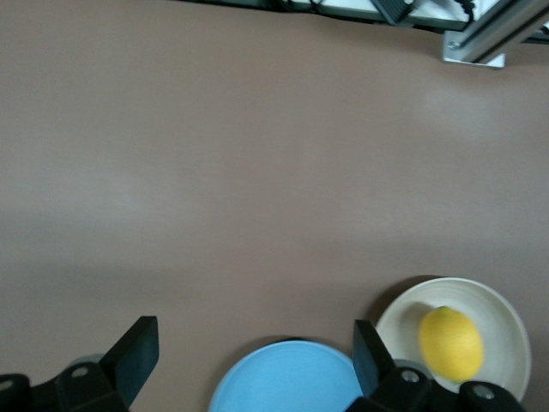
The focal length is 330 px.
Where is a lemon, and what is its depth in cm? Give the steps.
Location: (450, 343)
Endpoints: (423, 358), (478, 331)
Apparent size = √((478 - 423)² + (358 - 331)²) = 61 px
True size ≈ 6.6 cm
Distance from the camera = focal length × true size / apparent size = 330 × 6.6 / 61 = 35.7 cm
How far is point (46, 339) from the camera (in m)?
0.38
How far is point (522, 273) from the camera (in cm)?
41.9
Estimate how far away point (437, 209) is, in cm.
41.5
